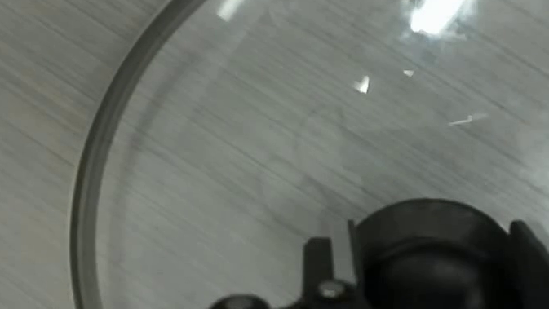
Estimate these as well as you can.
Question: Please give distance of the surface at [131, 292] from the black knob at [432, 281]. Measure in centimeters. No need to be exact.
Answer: 15 centimetres

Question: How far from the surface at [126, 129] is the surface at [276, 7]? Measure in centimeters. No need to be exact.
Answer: 8 centimetres

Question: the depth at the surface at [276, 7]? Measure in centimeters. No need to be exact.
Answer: 23 centimetres

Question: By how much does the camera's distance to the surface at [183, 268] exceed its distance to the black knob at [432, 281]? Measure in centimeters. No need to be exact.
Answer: 10 centimetres

